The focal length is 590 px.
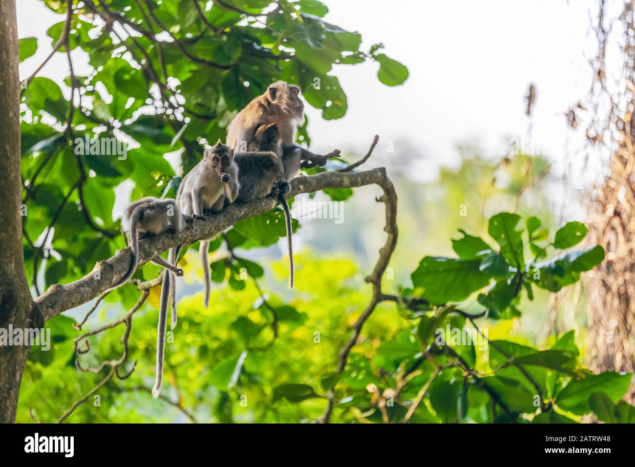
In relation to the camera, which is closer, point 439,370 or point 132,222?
point 132,222

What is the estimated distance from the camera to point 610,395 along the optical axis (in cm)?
302

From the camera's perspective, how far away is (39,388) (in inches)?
221

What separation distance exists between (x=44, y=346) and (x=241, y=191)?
5.03 ft

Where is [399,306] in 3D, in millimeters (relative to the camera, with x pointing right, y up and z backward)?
(508, -447, -3662)

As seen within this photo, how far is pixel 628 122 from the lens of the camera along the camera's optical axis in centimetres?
361

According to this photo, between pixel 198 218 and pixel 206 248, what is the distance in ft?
2.24

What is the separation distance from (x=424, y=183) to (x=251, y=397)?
1769 cm

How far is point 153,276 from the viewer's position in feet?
10.3

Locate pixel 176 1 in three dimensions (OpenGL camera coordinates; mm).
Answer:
(-892, 1467, -3758)

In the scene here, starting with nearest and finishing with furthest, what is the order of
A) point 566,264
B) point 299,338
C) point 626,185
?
point 566,264 < point 626,185 < point 299,338

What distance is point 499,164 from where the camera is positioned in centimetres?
385

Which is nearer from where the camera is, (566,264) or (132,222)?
(132,222)

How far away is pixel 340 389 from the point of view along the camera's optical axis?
13.1ft

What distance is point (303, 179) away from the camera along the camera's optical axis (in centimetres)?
314

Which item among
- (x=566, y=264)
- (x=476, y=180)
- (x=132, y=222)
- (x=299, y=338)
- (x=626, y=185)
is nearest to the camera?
(x=132, y=222)

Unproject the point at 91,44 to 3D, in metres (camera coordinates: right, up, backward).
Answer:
(-1.36, 1.14, -3.56)

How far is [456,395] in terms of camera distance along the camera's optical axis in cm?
318

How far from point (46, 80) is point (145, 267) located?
1444 mm

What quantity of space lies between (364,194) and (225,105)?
13144 mm

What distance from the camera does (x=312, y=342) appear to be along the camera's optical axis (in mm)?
5828

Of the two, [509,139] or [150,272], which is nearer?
[150,272]

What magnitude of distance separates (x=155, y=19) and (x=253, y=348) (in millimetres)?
2240
